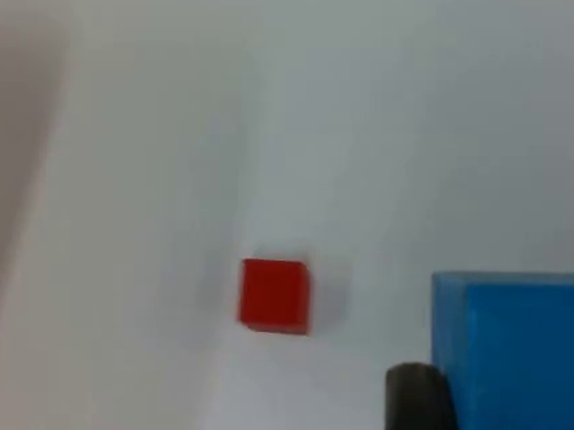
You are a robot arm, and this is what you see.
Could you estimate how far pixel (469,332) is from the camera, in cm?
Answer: Depth: 9.4 centimetres.
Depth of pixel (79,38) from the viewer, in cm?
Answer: I'd estimate 47.4 centimetres.
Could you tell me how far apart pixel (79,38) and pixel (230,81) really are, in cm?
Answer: Around 9.6 centimetres.
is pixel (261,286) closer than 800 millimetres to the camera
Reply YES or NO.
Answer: YES.
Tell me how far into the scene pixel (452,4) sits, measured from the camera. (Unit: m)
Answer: Roughly 0.440 metres.
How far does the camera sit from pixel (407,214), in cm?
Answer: It's about 40.5 centimetres away.
